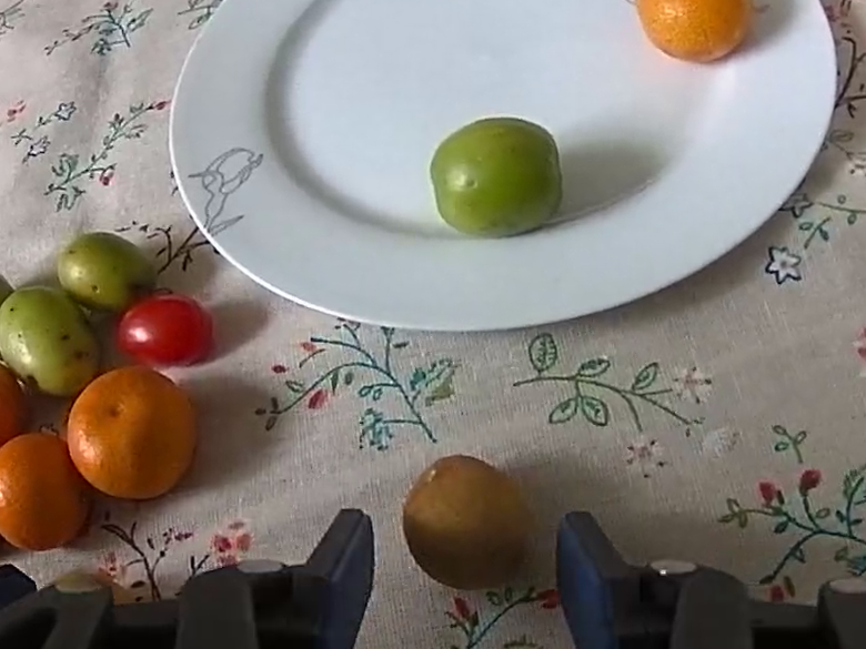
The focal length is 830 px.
From the camera's view, which side of the green fruit at pixel (499, 179) faces away from the cherry tomato at pixel (165, 328), right or left, so a sideways reach there won't hit the cherry tomato at pixel (165, 328)? right
Which is horizontally closer to the left edge of the image, the green fruit at pixel (499, 179) or the cherry tomato at pixel (165, 328)? the cherry tomato
Measuring distance in pixels from the image's bottom edge, which of the green fruit at pixel (499, 179) or the cherry tomato at pixel (165, 328) is farther? the green fruit
